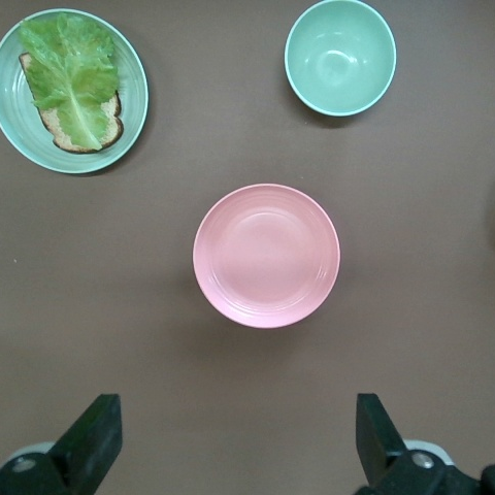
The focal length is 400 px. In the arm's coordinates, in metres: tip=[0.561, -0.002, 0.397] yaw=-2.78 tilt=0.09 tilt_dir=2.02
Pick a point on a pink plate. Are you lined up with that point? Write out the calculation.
Pink plate: pixel (267, 257)
Going straight down, the gripper lands at: (255, 245)
Gap right in the picture ≈ 0.017 m
Gap up in the picture ≈ -0.017 m
Picture right, in the arm's axes = (cos(yaw), sin(yaw)) = (cos(-2.78), sin(-2.78)) = (-0.935, -0.354)
Picture up, in the arm's axes = (-sin(yaw), cos(yaw)) = (0.354, -0.935)
Move = gap right * picture right + gap up * picture up = 0.017 * (-0.935, -0.354) + (-0.017) * (0.354, -0.935) = (-0.022, 0.010) m
Target = tip + move = (0.561, -0.002) + (-0.022, 0.010) = (0.539, 0.008) m
Distance to move = sqrt((-0.022)^2 + 0.010^2) = 0.024 m
Lined up (within 0.02 m)? 0.024 >= 0.02, so no
